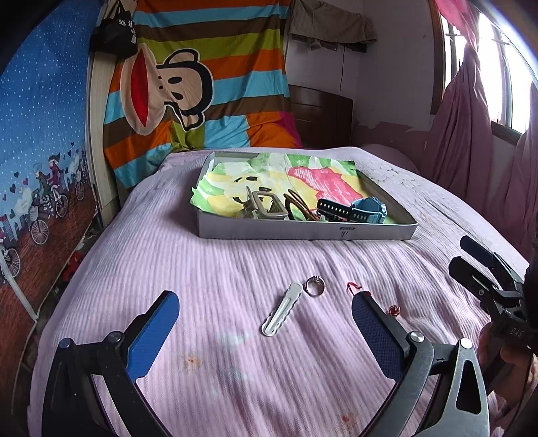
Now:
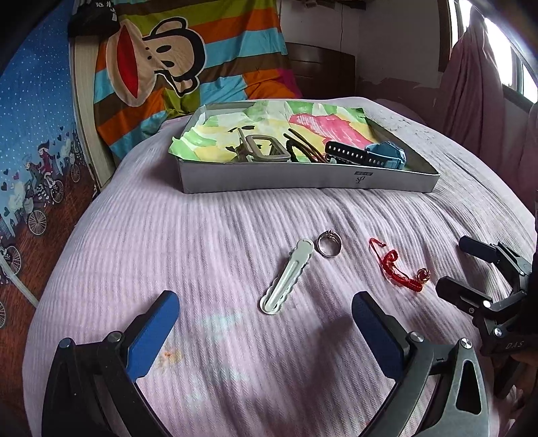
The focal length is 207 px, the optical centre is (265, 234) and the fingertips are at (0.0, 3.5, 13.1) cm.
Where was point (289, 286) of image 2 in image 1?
[283, 316]
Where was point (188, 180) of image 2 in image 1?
[204, 228]
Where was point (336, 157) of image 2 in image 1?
[326, 212]
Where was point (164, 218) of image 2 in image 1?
[186, 258]
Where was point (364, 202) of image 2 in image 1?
[346, 252]
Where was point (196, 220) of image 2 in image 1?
[213, 262]
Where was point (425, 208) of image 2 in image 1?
[401, 254]
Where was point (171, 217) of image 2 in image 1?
[192, 258]
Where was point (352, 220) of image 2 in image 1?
[334, 267]
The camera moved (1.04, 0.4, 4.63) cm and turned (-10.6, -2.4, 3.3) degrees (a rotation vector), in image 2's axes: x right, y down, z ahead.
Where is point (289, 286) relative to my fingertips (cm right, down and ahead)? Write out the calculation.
Same point in image 1: (283, 316)
Lens distortion: too large to triangulate
Estimated depth ≈ 12.5 cm
Right of the camera ≈ 1.5 cm
Down from the camera ≈ 3.3 cm
Offset = (right, down, depth) - fingertips = (1.5, 3.3, 12.5) - (0.0, 3.5, 13.1) = (1.5, -0.2, -0.6) cm
Between the fingers? yes
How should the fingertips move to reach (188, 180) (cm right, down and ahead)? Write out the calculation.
Same point in image 1: (204, 228)
Lens distortion: too large to triangulate
Estimated depth ≈ 17.3 cm
Right of the camera ≈ -7.0 cm
Down from the camera ≈ -4.8 cm
Offset = (right, down, depth) - fingertips = (-7.0, -4.8, 17.3) - (0.0, 3.5, 13.1) = (-7.0, -8.3, 4.2) cm
Between the fingers? no
